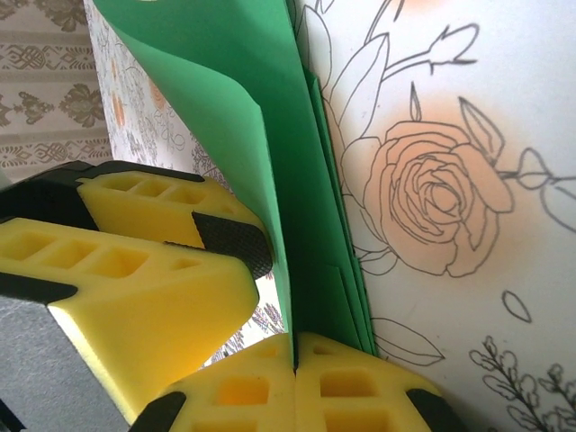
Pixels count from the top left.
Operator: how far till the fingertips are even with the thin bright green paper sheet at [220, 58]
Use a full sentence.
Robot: Along the tool axis, the thin bright green paper sheet at [220, 58] sits beyond the tool tip by 1.4 inches.
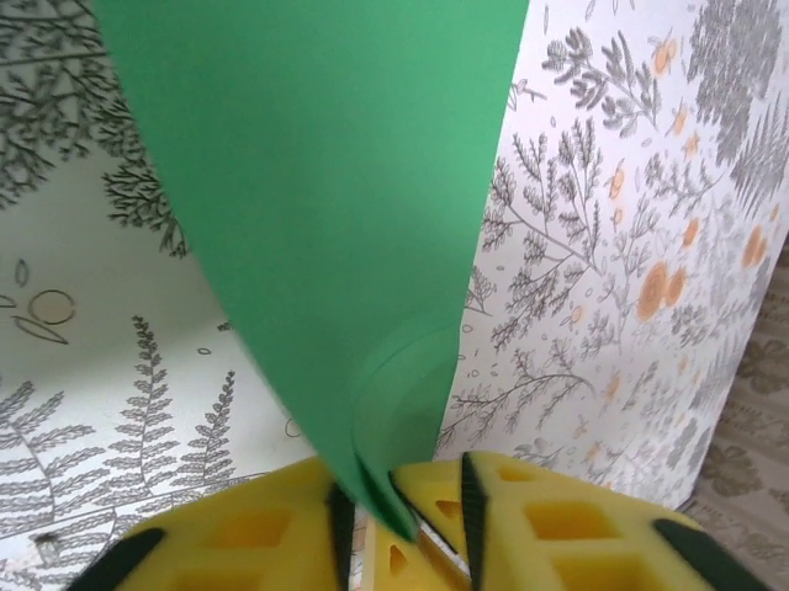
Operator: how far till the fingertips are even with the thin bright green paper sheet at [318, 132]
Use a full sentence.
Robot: Along the tool axis, the thin bright green paper sheet at [318, 132] sits beyond the tool tip by 2.0 inches.
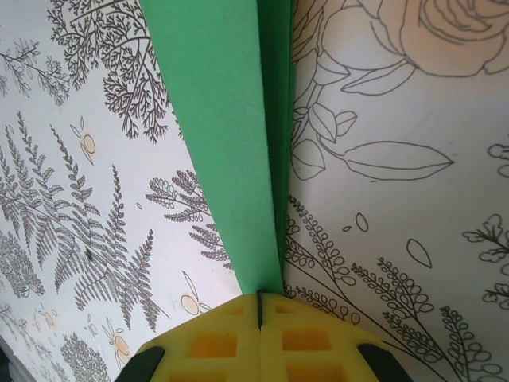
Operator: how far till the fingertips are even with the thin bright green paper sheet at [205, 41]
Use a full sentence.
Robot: Along the tool axis, the thin bright green paper sheet at [205, 41] sits beyond the tool tip by 0.6 inches.
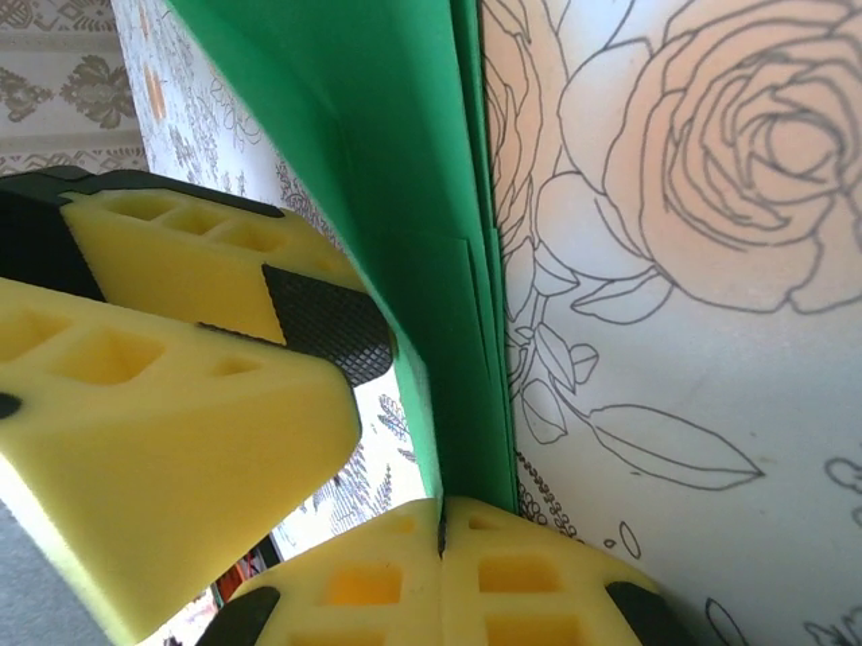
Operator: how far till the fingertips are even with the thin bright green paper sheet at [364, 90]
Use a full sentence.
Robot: Along the tool axis, the thin bright green paper sheet at [364, 90] sits beyond the tool tip by 0.9 inches.
